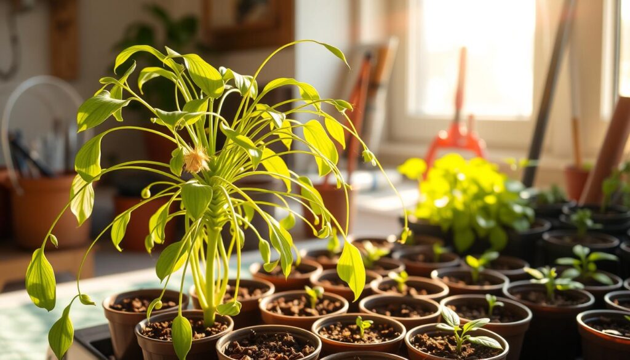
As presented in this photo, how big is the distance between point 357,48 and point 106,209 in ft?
3.61

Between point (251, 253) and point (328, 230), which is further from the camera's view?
point (251, 253)

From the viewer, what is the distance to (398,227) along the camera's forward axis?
63.1 inches

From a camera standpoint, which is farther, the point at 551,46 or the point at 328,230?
the point at 551,46

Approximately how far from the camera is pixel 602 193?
4.27 feet

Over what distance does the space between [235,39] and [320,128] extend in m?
2.30

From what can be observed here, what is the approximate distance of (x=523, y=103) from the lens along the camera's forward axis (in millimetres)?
2061

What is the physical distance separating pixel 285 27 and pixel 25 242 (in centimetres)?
131

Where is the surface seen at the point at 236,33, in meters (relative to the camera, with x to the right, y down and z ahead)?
(-0.36, -0.67, 2.83)

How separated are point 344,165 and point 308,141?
1.60 metres

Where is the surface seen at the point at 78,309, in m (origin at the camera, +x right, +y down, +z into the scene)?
(-0.37, 0.20, 0.96)

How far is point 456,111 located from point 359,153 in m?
0.46

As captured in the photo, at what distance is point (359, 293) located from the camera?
0.60m

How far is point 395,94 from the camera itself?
2504 millimetres

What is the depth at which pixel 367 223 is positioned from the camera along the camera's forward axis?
5.57ft

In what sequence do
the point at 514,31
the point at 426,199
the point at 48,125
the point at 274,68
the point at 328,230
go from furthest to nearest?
the point at 48,125
the point at 274,68
the point at 514,31
the point at 426,199
the point at 328,230

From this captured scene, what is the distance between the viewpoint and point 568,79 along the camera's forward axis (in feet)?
5.87

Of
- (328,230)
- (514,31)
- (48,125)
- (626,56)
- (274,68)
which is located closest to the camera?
(328,230)

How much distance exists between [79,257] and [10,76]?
164 centimetres

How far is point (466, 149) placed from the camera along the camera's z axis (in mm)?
1690

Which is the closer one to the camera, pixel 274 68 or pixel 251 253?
pixel 251 253

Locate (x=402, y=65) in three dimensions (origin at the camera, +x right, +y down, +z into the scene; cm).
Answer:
(35, -45, 246)

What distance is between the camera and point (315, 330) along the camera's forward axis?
2.26 feet
